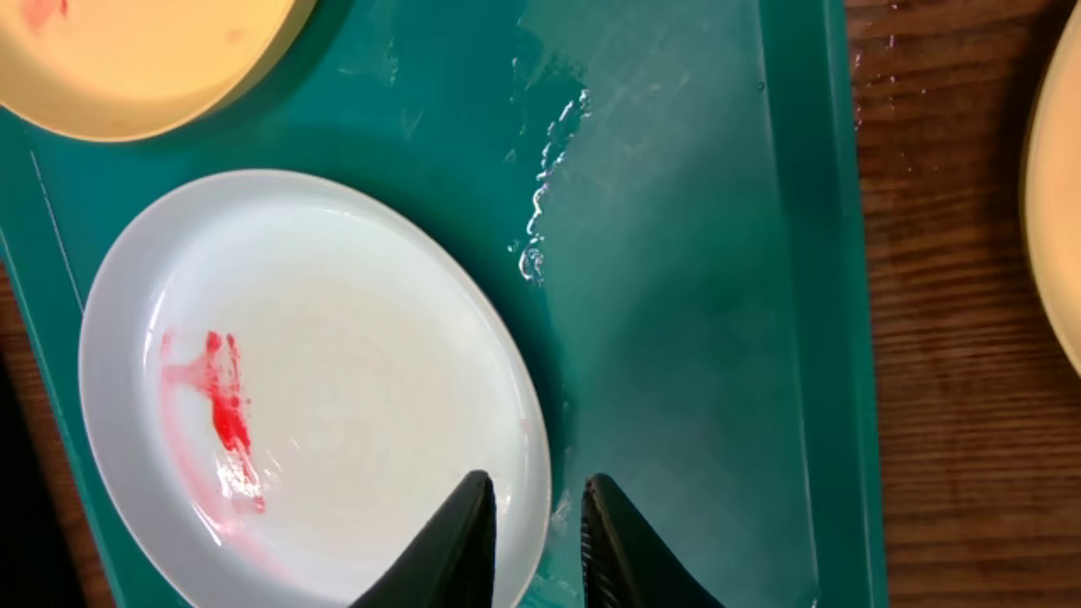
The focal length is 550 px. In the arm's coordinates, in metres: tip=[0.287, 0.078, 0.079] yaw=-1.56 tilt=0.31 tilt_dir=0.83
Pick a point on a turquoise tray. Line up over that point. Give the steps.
Turquoise tray: pixel (605, 137)
Spot straight below the gripper: (598, 357)
Error right in the picture ≈ 0.000 m
Error up in the picture ≈ 0.067 m
Picture right, in the arm's axes = (cos(yaw), sin(yaw)) = (cos(-1.56), sin(-1.56)) = (0.011, -1.000)
Picture up, in the arm's axes = (-sin(yaw), cos(yaw)) = (1.000, 0.011)
Move = error right · picture right + error up · picture up = 0.000 · (0.011, -1.000) + 0.067 · (1.000, 0.011) = (0.067, 0.001) m
New position = tip + move = (0.287, 0.078) + (0.067, 0.001) = (0.354, 0.079) m
Length of the move = √(0.067² + 0.001²) = 0.067 m
Already lined up (within 0.02 m)? 0.067 ≥ 0.02, so no
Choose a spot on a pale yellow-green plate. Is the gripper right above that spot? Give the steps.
Pale yellow-green plate: pixel (119, 66)
Spot straight below the gripper: (598, 357)
Error right in the picture ≈ -0.175 m
Error up in the picture ≈ 0.095 m
Picture right, in the arm's axes = (cos(yaw), sin(yaw)) = (cos(-1.56), sin(-1.56)) = (0.011, -1.000)
Picture up, in the arm's axes = (-sin(yaw), cos(yaw)) = (1.000, 0.011)
Move = error right · picture right + error up · picture up = -0.175 · (0.011, -1.000) + 0.095 · (1.000, 0.011) = (0.093, 0.176) m
New position = tip + move = (0.287, 0.078) + (0.093, 0.176) = (0.380, 0.254) m
Length of the move = √(0.093² + 0.176²) = 0.199 m
Lined up (within 0.02 m)? 0.199 ≥ 0.02, so no
